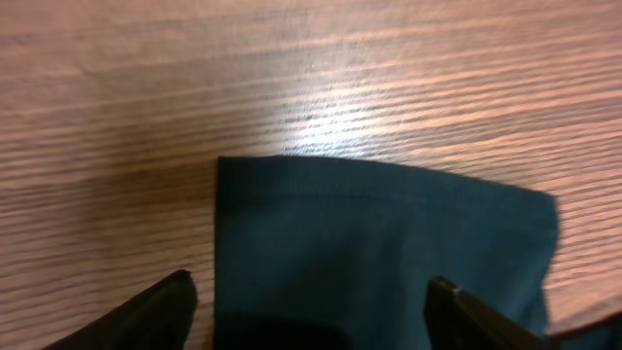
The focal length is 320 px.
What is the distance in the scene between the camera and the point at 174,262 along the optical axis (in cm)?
13.4

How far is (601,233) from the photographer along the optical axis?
0.167 meters

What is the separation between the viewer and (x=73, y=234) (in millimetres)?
127

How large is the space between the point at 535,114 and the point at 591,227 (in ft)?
0.229

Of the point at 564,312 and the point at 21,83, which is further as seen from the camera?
the point at 564,312

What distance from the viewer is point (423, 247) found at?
0.150m

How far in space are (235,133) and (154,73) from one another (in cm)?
4.1

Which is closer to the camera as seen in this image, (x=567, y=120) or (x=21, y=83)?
(x=21, y=83)

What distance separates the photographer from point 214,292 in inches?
5.39

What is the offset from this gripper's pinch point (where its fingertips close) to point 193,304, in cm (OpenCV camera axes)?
(-3.5, 0.6, 0.0)

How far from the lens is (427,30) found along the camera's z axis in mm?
147

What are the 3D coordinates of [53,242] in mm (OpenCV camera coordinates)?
(-104, 27, 126)

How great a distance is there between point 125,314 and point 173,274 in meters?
0.021

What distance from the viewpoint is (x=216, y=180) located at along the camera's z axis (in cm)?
13.5

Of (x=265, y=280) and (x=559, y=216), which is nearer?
(x=265, y=280)

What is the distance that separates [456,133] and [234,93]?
0.105m

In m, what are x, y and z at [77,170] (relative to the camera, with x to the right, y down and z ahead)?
(-0.095, -0.002, 0.126)

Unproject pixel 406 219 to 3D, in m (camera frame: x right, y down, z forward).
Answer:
(0.044, 0.020, 0.148)

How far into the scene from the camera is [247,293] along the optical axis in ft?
0.455

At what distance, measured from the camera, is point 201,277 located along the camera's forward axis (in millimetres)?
136

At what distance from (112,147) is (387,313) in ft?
0.463

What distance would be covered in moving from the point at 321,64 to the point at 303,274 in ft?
0.309

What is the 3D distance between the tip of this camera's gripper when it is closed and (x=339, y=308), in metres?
0.058

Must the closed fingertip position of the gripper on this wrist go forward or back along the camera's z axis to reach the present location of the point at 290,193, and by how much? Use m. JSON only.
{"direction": "forward", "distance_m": 0.044}

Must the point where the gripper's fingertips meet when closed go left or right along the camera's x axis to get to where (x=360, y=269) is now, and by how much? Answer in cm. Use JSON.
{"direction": "right", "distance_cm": 2.3}
